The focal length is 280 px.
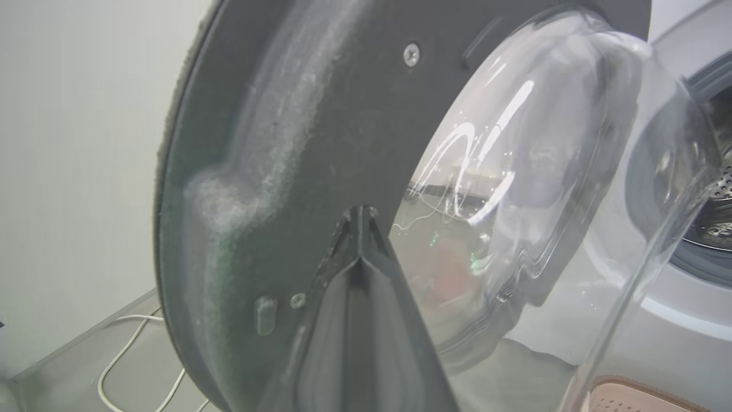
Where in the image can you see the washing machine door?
[286,143]

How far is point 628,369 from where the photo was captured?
471mm

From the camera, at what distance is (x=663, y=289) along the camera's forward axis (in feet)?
1.328
